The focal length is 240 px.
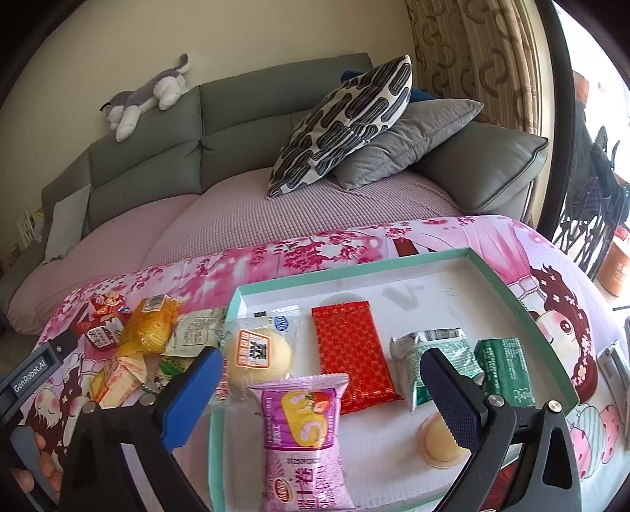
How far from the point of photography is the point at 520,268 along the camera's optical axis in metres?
0.253

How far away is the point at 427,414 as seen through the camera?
15.3 centimetres

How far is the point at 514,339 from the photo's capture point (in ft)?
0.507

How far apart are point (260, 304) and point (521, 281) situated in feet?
1.103

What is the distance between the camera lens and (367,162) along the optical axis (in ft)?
1.501

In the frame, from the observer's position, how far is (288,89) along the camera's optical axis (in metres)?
0.750

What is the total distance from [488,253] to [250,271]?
1.125 feet

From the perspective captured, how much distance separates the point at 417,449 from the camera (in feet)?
0.439

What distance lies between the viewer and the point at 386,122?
405mm

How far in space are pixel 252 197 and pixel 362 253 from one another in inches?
12.82

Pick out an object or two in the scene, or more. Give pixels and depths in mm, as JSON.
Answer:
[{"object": "red packet", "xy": [352, 354], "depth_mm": 196}, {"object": "pink plastic snack packet", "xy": [303, 437], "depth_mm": 117}, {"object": "tray", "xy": [523, 311], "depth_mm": 177}]

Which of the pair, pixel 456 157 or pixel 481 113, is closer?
pixel 456 157

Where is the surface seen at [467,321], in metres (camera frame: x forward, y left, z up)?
(0.213, -0.151, -0.045)

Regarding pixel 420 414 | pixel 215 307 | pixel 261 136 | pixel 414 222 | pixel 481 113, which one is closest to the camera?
pixel 420 414

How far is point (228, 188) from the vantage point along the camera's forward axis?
66.6 cm

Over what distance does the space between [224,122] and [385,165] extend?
0.765 meters

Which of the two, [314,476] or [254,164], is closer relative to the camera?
[314,476]

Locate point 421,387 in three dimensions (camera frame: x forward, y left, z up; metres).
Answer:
(0.150, -0.073, -0.078)
